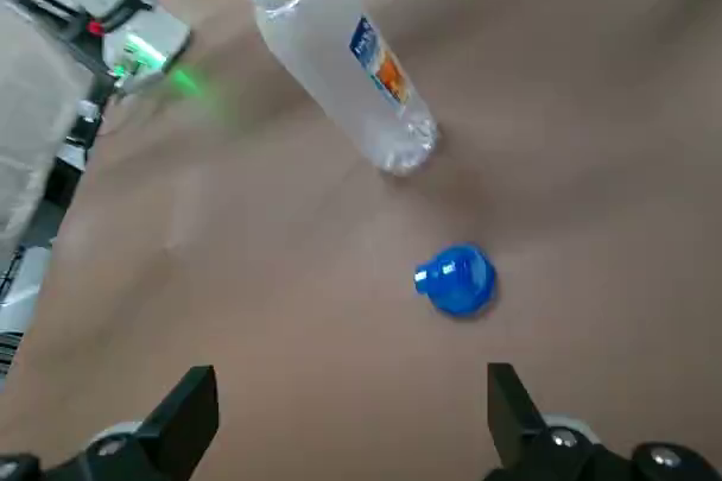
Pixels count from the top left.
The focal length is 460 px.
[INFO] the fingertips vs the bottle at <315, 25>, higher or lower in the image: Lower.
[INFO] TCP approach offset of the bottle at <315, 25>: 0.238 meters.
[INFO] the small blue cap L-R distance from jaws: 0.074 meters to the right.
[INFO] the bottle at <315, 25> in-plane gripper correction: 0.046 meters to the left, 0.174 meters up.
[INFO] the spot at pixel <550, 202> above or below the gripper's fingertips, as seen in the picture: Above.
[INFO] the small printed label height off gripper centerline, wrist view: 0.161 meters up.
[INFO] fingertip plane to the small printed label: 0.277 meters.
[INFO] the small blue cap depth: 0.399 meters.
